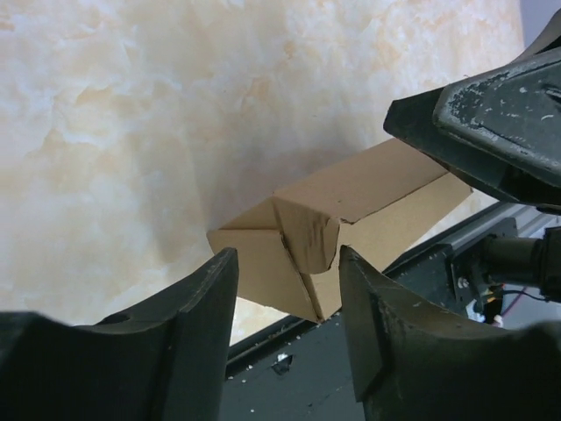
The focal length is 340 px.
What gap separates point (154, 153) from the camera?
214 mm

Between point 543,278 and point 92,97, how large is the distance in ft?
1.547

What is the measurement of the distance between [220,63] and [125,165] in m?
0.099

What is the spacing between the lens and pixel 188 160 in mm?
227

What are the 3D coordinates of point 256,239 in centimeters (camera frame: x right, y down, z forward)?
(-1.6, 1.5, 18.8)

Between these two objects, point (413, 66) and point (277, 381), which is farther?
point (413, 66)

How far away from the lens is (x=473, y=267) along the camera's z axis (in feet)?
1.416

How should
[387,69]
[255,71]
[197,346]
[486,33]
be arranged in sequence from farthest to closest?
[486,33] > [387,69] > [255,71] > [197,346]

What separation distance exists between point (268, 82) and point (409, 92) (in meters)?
0.189

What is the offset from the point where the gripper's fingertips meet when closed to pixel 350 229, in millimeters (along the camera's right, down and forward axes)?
(28, -11, 4)

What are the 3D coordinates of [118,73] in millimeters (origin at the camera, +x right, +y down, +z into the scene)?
(-99, -82, 201)

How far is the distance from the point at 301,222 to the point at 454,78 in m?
0.383

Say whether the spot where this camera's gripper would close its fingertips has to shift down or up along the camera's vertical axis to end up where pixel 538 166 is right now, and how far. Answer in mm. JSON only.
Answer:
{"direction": "up", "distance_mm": 34}

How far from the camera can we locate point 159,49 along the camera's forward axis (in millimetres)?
215

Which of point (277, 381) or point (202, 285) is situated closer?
point (202, 285)

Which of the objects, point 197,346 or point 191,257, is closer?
point 197,346

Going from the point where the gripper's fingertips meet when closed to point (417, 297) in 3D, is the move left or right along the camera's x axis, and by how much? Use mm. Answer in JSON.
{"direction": "right", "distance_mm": 34}

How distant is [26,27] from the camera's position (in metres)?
0.176

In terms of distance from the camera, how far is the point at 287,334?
276 mm

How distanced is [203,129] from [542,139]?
189mm

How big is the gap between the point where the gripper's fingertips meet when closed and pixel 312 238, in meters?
0.018

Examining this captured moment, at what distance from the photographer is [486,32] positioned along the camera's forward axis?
1.603ft

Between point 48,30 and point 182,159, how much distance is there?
9.7cm

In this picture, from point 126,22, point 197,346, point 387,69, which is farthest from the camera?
point 387,69

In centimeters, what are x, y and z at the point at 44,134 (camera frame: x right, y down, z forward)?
(-12.8, -4.1, 18.0)

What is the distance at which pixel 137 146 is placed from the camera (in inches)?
8.18

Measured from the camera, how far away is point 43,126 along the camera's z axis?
18.0 cm
